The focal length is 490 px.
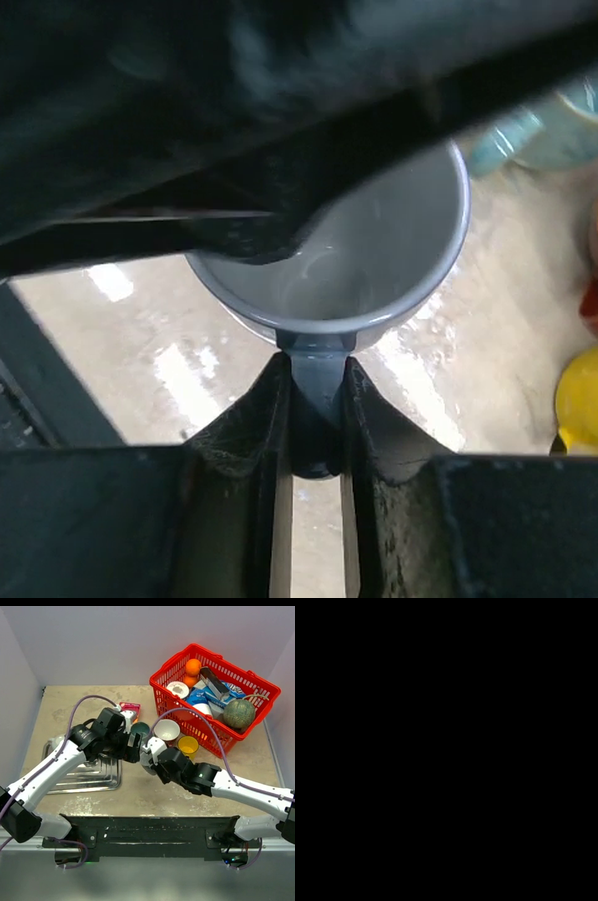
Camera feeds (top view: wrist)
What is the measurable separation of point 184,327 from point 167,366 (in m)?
0.028

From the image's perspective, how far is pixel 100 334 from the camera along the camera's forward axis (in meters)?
0.317

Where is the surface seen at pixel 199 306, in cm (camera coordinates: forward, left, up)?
(32.0, 6.4, -0.5)

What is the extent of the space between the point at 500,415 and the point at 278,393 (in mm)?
270

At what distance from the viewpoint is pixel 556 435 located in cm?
33.1

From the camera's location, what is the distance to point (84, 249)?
8.0cm

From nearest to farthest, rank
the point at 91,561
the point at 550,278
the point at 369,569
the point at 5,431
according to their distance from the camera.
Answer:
the point at 91,561 < the point at 369,569 < the point at 5,431 < the point at 550,278

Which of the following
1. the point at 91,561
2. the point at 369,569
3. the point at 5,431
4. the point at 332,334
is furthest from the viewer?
the point at 5,431

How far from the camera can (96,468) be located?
3.4 centimetres

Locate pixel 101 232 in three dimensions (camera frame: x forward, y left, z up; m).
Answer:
(0.082, 0.032, 0.011)

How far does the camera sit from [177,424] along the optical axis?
0.318 metres

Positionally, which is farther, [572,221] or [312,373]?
[572,221]

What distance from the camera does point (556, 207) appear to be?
0.334 metres

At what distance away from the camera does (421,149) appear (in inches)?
2.38

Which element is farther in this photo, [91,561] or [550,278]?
[550,278]

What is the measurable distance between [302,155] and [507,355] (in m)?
0.301

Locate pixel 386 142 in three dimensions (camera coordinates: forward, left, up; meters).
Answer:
(0.063, -0.011, 0.020)

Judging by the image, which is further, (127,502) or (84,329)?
(84,329)

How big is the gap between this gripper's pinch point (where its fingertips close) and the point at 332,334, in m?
0.041

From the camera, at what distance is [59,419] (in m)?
0.314

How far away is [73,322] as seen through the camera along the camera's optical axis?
1.037 ft

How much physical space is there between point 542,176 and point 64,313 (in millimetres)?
333

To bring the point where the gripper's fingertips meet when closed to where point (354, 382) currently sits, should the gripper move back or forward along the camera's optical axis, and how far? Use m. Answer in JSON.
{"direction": "back", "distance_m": 0.035}

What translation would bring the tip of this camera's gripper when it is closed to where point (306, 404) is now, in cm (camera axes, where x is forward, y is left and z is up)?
(-2.6, 0.4, -0.6)

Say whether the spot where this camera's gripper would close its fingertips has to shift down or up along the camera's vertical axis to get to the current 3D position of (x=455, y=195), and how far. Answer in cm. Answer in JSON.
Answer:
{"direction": "up", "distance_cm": 4.5}

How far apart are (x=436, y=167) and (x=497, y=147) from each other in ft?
0.532

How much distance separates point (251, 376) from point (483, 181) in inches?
8.08
